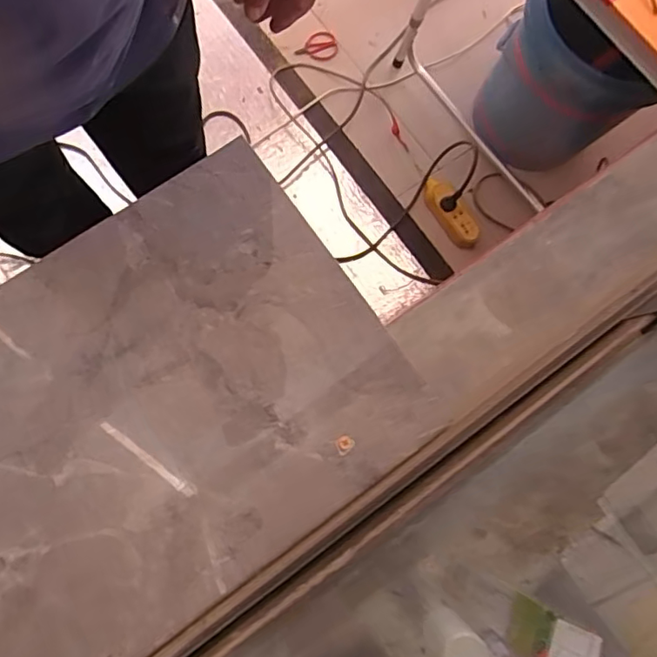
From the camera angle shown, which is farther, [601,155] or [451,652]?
[601,155]

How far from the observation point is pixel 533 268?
615mm

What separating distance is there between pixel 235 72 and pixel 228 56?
4.4 cm

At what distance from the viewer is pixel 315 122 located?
4.256 feet

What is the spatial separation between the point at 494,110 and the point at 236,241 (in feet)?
2.937

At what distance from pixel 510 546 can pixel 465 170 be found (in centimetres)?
87.0

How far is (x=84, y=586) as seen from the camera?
492mm

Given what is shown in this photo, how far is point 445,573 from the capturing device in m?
0.553

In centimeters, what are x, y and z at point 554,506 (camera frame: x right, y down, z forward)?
(21.0, 16.5, 56.6)

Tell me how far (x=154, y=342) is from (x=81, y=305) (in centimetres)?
8.3

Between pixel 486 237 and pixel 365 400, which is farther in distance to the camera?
pixel 486 237

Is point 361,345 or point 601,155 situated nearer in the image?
point 361,345

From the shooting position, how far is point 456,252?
124.5cm

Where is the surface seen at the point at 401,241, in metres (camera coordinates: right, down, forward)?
(0.157, -0.195, 1.244)

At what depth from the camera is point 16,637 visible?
0.478m

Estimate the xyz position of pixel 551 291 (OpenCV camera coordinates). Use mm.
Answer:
(229, -40, 608)

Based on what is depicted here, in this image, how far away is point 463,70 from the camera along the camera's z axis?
1.465 metres

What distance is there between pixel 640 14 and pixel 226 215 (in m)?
0.676

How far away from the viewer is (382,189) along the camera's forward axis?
1.275m

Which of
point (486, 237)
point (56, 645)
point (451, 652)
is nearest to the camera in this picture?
point (451, 652)

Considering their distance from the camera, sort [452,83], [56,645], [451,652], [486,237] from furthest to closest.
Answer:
[452,83] → [486,237] → [56,645] → [451,652]

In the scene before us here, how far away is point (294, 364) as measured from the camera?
0.554 meters

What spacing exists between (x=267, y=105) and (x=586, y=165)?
2.409 feet
